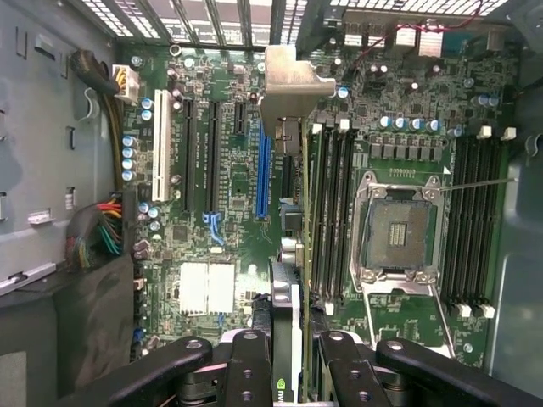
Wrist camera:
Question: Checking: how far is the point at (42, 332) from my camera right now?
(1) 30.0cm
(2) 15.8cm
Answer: 2

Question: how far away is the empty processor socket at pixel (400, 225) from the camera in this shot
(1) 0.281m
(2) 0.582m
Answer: 1

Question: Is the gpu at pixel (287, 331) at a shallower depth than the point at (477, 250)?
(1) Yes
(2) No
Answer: 1

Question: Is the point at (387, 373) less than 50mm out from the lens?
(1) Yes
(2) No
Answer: 2

